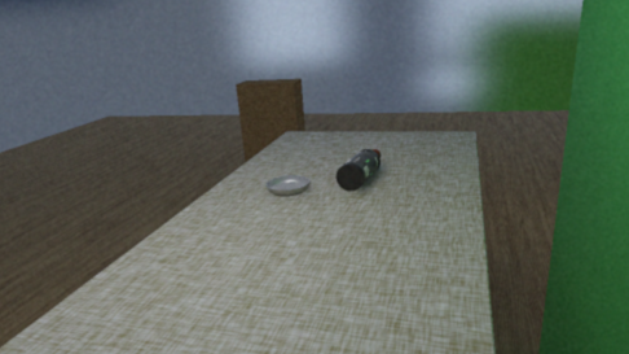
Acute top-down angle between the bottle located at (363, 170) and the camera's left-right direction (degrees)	65
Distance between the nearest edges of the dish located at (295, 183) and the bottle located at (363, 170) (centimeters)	6.3
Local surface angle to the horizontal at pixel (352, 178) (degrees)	90
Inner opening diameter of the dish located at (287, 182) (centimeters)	9.6
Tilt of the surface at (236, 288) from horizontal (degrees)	0
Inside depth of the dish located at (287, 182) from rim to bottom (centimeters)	1.4
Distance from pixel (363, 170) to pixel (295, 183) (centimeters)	17.0
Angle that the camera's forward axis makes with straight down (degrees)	71
